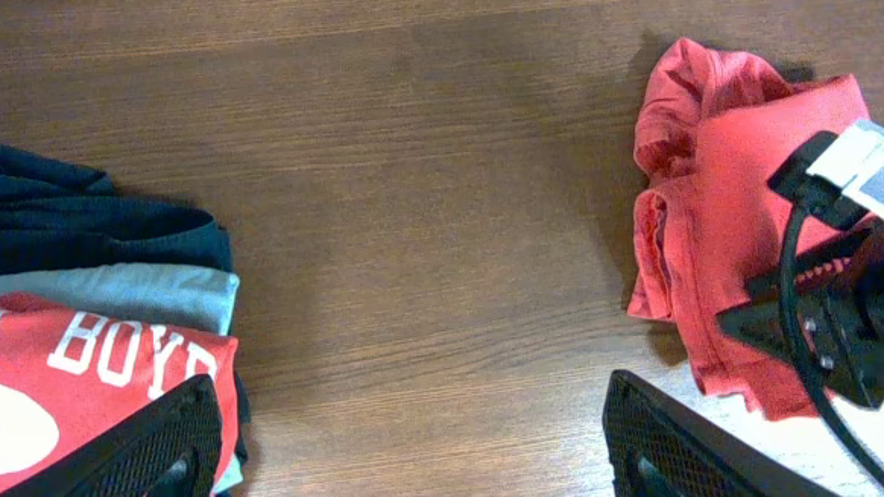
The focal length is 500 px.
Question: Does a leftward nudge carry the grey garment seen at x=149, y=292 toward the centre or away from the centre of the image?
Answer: away from the centre

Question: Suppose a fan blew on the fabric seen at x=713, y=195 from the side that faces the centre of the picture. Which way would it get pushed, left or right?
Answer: right

